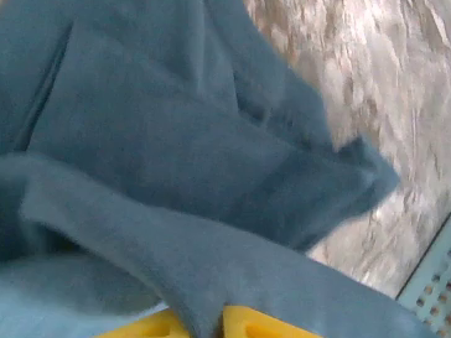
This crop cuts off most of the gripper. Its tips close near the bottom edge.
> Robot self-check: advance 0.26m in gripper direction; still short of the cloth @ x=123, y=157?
No
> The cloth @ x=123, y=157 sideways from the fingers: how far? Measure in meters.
Left 0.034m
